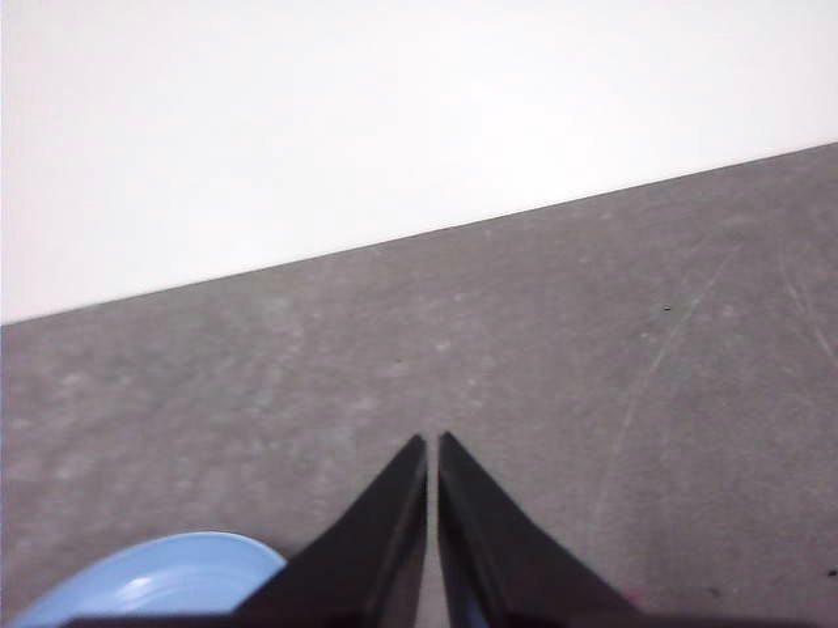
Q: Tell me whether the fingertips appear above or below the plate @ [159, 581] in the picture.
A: above
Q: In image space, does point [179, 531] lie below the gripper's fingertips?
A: yes
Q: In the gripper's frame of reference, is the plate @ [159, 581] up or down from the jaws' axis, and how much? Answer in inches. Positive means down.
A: 7.9
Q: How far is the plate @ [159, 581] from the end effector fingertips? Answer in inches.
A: 11.9
